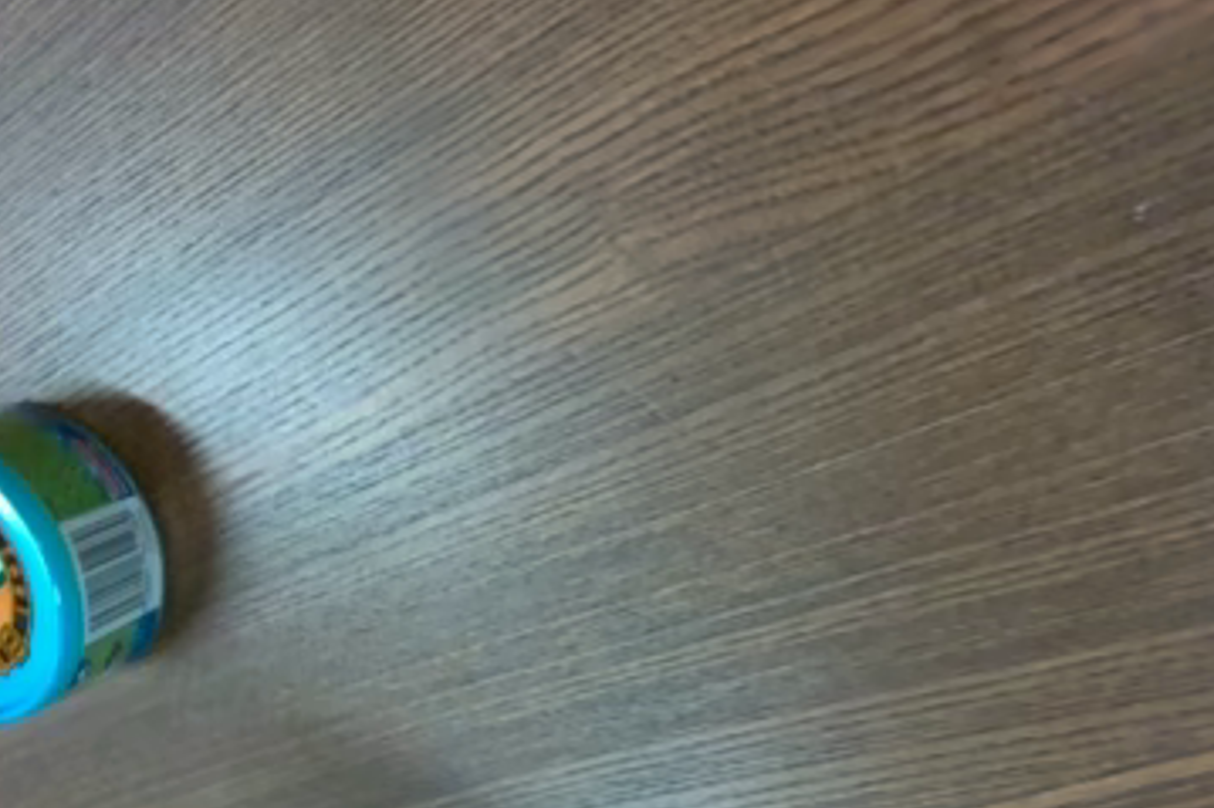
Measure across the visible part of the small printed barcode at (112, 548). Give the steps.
Physical size ≈ 2.8 cm
Edge pixels: (105, 507), (127, 623)
Apparent size = √((127 − 105)² + (623 − 507)²) = 118 px
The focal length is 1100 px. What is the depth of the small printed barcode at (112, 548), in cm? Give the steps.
Depth = focal length × physical size ÷ apparent size = 1100 × 2.8 ÷ 118 = 26.1 cm
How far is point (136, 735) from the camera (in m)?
0.296
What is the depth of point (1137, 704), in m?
0.202
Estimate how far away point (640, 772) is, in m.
0.243
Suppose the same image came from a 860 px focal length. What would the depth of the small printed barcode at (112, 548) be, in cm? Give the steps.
Depth = focal length × physical size ÷ apparent size = 860 × 2.8 ÷ 118 = 20.4 cm
